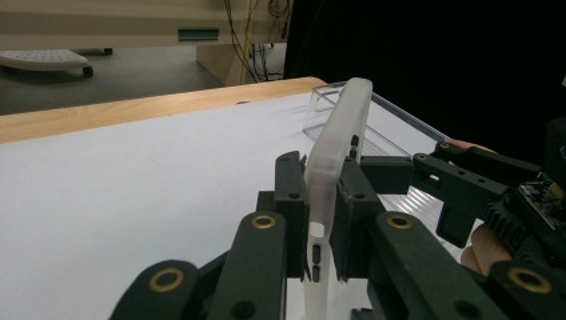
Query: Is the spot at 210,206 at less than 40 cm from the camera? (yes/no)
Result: yes
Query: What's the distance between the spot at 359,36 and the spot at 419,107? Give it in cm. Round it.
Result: 40 cm
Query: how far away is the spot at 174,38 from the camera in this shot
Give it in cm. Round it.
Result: 139 cm
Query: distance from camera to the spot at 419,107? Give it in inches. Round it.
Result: 43 in
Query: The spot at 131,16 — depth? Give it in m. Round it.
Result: 1.23 m
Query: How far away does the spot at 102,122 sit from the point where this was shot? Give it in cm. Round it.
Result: 41 cm
